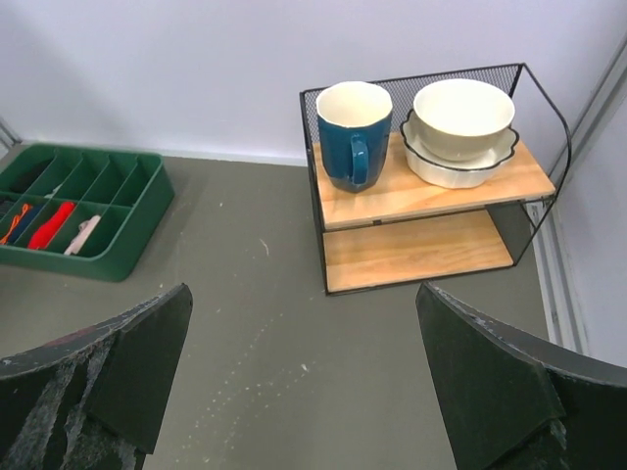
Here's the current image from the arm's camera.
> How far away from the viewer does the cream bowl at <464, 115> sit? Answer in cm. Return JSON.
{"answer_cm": 46.2}
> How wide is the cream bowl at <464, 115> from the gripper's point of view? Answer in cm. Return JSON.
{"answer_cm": 11.0}
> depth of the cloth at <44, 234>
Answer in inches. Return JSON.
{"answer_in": 24.3}
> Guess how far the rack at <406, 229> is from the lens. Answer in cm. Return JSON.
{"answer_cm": 63.9}
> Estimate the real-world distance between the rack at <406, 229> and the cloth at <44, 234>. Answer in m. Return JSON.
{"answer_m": 0.592}
